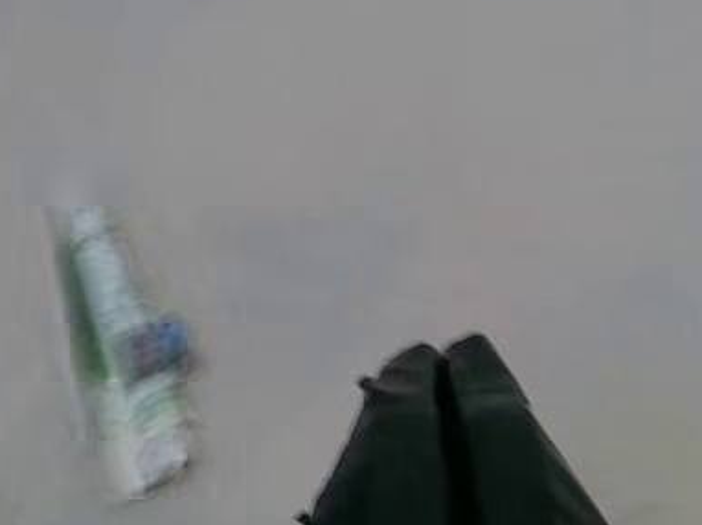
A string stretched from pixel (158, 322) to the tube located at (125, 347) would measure 13 mm.
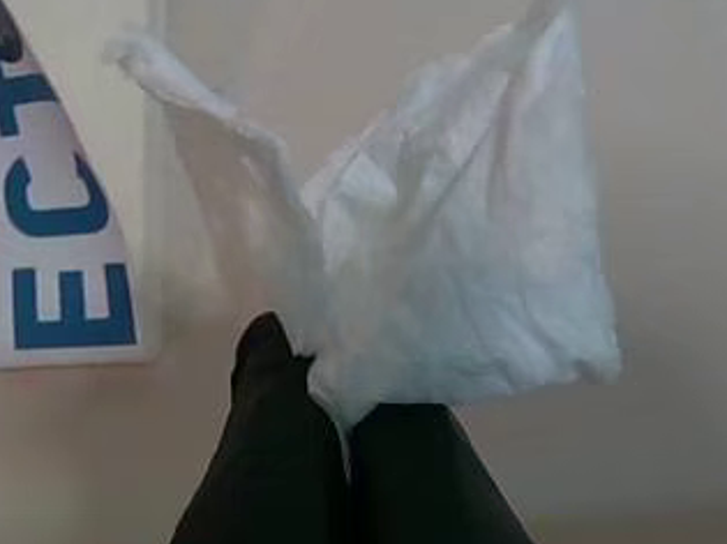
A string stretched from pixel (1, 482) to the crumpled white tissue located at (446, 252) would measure 228 mm.
